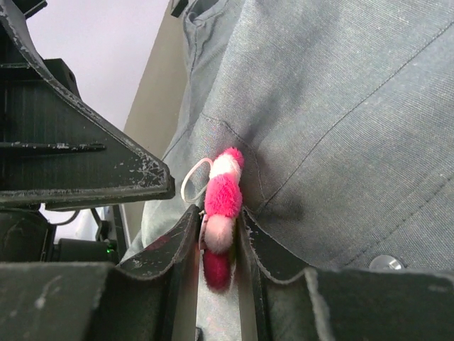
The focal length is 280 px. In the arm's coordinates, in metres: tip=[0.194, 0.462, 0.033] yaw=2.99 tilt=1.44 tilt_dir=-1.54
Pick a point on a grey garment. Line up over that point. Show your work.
Grey garment: at (331, 92)
Going straight down, the gripper lands at: (220, 210)
Error right in the picture ≈ 0.068 m
Error up in the picture ≈ 0.038 m
Picture right, in the arm's axes = (cos(yaw), sin(yaw)) = (cos(2.99), sin(2.99)) = (-0.989, 0.151)
Picture up, in the arm's axes = (-sin(yaw), cos(yaw)) = (-0.151, -0.989)
Move = error right · picture right + error up · picture up = 0.068 · (-0.989, 0.151) + 0.038 · (-0.151, -0.989) = (-0.073, -0.027) m
Target = tip + move = (0.194, 0.462) + (-0.073, -0.027) = (0.121, 0.435) m
Length of the move = √((-0.073)² + (-0.027)²) = 0.078 m
Lined up already (within 0.02 m)? 0.078 ≥ 0.02, so no
